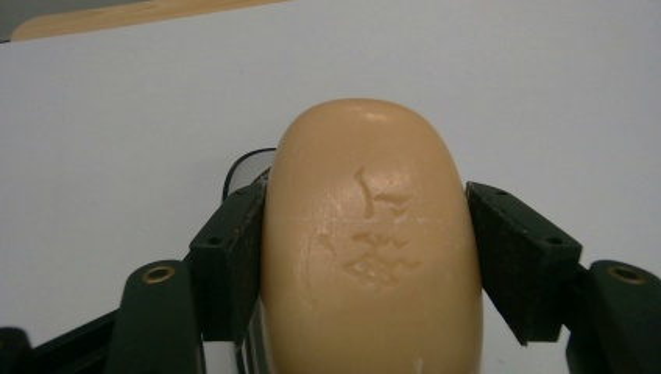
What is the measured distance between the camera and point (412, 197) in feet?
0.272

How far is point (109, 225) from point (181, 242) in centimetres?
4.5

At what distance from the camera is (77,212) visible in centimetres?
19.7

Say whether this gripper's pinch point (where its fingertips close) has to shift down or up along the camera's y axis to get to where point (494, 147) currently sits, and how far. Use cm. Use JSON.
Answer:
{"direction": "up", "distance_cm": 3.4}

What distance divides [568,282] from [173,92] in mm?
261

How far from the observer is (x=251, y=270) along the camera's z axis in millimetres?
81

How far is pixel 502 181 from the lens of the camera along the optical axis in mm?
209

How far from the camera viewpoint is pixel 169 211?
19.8 centimetres

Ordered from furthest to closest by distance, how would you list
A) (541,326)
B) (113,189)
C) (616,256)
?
1. (113,189)
2. (616,256)
3. (541,326)

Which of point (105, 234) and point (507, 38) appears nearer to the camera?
point (105, 234)

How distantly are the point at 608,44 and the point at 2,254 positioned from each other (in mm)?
450

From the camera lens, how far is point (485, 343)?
161 mm

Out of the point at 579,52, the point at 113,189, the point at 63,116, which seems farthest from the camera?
the point at 579,52

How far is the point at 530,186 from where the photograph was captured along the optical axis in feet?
0.678

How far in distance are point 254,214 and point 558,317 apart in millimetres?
71

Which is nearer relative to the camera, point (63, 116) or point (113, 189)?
point (113, 189)

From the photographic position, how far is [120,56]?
10.70 inches

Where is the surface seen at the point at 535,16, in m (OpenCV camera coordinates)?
(0.184, -0.154, 0.301)

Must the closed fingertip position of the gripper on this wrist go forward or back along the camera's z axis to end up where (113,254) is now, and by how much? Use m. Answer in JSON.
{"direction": "forward", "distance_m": 0.070}

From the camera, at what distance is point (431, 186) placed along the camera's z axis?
0.085m

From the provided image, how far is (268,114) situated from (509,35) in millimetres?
216

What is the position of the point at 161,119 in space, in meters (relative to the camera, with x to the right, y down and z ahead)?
(-0.119, -0.048, 0.236)

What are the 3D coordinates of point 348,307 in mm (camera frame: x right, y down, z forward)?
(4, 26, 73)

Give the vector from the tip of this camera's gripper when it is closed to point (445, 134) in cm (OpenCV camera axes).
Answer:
(6.8, -4.3, 11.5)

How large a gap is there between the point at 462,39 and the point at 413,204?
25.5 centimetres

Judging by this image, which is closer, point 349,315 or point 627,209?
point 349,315

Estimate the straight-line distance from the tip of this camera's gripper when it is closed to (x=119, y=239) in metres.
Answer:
0.150
